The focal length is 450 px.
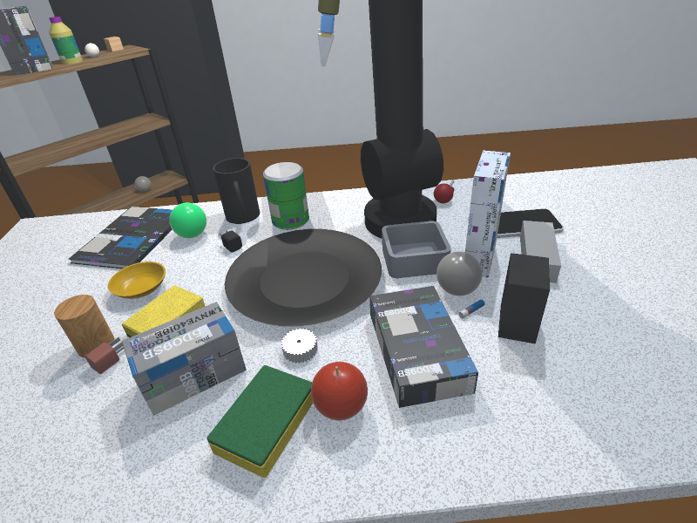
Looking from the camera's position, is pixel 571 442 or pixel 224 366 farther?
pixel 224 366

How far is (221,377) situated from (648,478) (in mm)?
484

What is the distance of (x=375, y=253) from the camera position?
0.759m

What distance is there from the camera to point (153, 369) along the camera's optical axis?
0.512m

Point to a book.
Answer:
[125, 239]

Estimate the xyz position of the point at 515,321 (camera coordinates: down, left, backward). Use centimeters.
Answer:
(7.8, -21.8, -58.8)

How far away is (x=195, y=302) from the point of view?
0.673 metres

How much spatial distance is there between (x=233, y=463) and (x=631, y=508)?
115.8 cm

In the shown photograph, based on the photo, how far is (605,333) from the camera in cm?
60.9

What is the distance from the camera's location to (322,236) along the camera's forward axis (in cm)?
81.7

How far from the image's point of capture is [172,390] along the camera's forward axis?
21.32 inches

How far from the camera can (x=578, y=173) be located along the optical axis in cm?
98.4

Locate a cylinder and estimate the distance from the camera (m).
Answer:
(83, 323), 0.597 m

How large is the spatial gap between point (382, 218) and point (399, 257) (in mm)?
132

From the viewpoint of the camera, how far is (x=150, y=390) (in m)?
0.524

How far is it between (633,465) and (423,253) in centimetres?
37.5

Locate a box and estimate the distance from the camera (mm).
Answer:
[524, 297], 562 mm

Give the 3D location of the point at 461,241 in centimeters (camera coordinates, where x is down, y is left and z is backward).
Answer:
(-3.6, -20.1, -80.3)

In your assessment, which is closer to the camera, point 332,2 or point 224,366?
point 224,366

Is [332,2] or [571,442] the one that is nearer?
[571,442]
